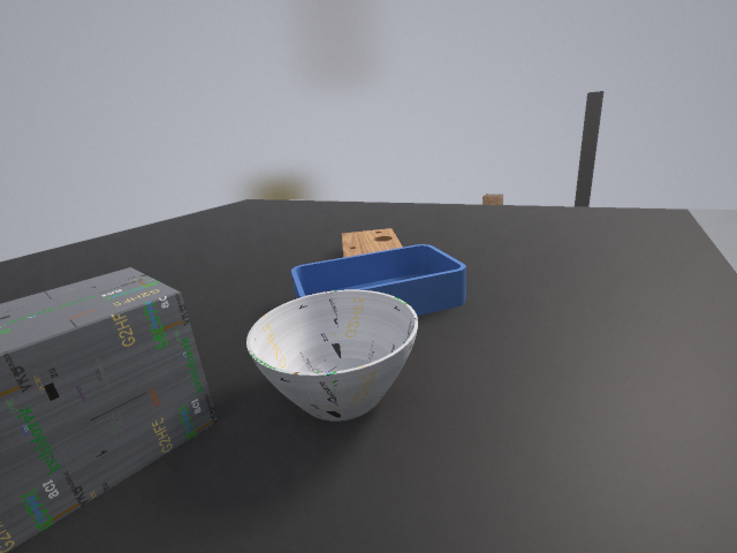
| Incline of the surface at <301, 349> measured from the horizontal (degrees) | 61 |
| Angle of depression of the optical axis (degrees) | 21 |
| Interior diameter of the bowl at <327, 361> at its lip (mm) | 98 |
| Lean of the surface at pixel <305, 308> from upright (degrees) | 17 |
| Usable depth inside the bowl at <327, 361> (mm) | 44 |
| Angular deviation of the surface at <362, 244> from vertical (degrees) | 90 |
